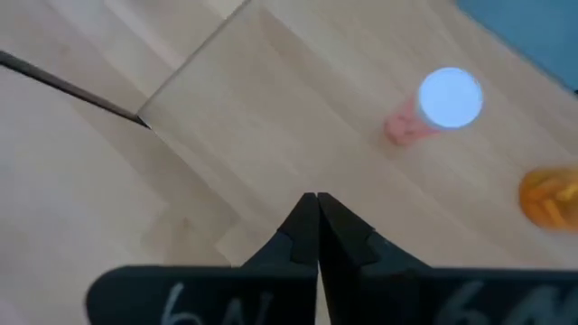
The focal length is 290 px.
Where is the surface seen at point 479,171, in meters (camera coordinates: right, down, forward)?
(0.116, 0.006, 0.177)

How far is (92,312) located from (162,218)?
208 millimetres

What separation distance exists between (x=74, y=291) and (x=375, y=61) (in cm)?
27.9

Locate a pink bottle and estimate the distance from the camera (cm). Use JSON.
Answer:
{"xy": [441, 106], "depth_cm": 12.4}

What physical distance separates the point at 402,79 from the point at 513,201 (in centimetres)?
9.9

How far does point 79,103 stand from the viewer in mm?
245

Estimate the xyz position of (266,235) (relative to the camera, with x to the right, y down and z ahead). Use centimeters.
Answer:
(-1.4, 4.5, 17.9)

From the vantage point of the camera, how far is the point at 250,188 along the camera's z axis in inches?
7.21

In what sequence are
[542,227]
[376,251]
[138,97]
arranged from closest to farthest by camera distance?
[376,251] < [542,227] < [138,97]

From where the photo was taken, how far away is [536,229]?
171 millimetres

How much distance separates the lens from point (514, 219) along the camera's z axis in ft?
0.564

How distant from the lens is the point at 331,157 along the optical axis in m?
0.184

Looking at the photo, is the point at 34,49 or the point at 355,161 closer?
the point at 355,161

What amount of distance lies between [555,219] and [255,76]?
0.194 metres

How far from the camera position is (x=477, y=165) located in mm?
177

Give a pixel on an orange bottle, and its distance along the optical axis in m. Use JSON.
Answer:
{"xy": [548, 198], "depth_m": 0.163}

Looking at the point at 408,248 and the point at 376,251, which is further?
the point at 408,248

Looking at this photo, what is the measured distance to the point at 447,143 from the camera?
0.180m

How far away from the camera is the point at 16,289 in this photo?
0.227 meters
